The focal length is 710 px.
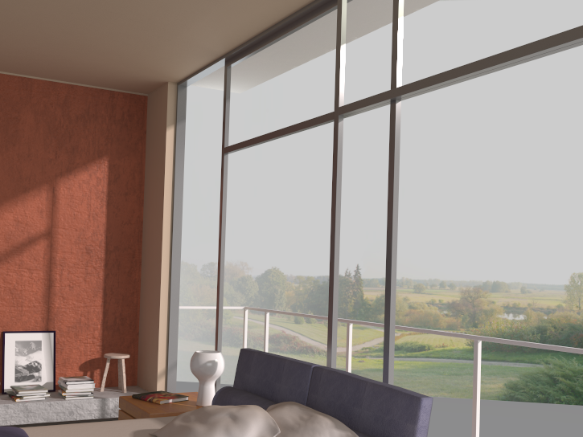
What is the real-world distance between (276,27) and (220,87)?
1877 millimetres

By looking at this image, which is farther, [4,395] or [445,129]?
[445,129]

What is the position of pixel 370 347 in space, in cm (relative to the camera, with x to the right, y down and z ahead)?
(254, 416, 2281)

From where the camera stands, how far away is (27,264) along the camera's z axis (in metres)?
6.47

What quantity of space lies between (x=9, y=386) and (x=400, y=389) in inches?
175

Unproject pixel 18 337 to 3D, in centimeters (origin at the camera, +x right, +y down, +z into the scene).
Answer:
(-247, 108, 638)

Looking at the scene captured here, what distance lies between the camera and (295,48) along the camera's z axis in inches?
220

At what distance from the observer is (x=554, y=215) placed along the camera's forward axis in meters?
22.2

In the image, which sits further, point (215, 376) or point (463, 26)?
point (463, 26)

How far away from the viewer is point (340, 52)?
14.2 feet

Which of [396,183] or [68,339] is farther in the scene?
[68,339]

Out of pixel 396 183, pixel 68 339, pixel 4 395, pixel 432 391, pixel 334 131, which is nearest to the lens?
pixel 396 183

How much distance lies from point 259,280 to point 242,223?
78.4 inches

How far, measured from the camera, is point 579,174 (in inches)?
874

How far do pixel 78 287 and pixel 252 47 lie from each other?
2.87 m

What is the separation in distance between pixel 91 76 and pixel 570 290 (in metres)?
18.9

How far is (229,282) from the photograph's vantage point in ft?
77.9

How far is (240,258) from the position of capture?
23.7 m

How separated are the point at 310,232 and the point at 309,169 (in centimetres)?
207

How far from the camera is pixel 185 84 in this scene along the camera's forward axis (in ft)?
21.7

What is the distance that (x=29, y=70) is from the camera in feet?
21.0

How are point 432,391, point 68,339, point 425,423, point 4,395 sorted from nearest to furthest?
point 425,423, point 4,395, point 68,339, point 432,391

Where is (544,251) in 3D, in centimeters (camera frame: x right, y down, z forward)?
(785, 104, 2218)
